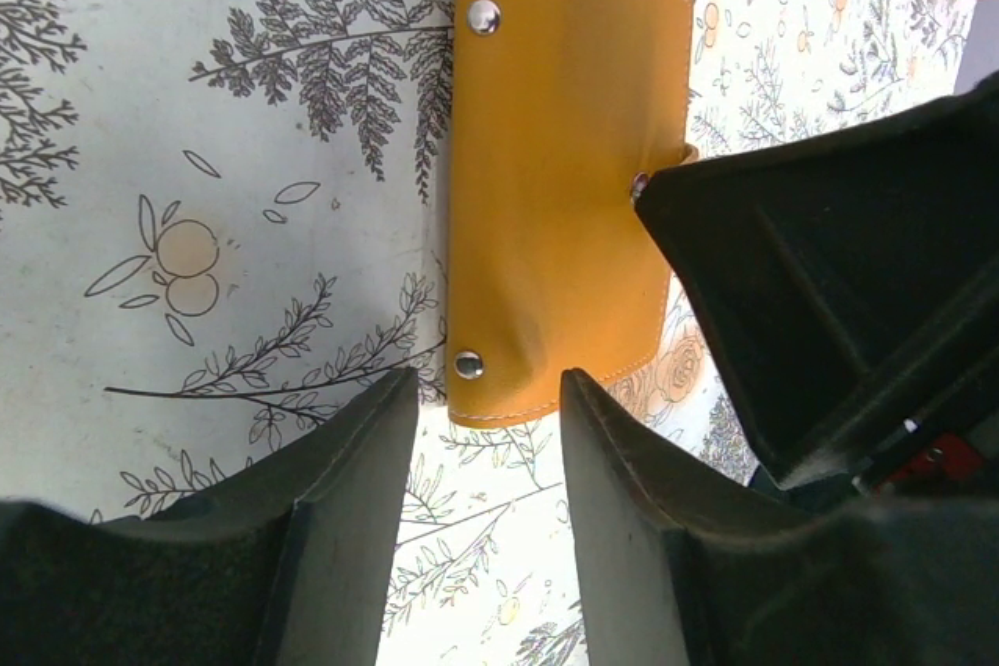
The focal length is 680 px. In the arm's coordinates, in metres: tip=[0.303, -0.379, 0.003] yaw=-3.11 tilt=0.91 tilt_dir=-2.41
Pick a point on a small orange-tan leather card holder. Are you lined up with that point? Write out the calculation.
Small orange-tan leather card holder: pixel (572, 19)
Going straight down, the gripper lands at: (464, 372)
Offset right in the picture ≈ 0.024 m
Offset up in the picture ≈ 0.075 m
Picture right, in the arm's axes = (cos(yaw), sin(yaw)) = (cos(-3.11), sin(-3.11)) = (-1.000, -0.032)
Picture up, in the arm's axes = (-sin(yaw), cos(yaw)) = (0.032, -1.000)
Move = offset right · picture right + offset up · picture up = 0.024 · (-1.000, -0.032) + 0.075 · (0.032, -1.000) = (-0.022, -0.076) m
New position = tip + move = (0.303, -0.379) + (-0.022, -0.076) = (0.281, -0.455) m
Length of the move = √((-0.022)² + (-0.076)²) = 0.079 m
Lined up (within 0.02 m)? 0.079 ≥ 0.02, so no
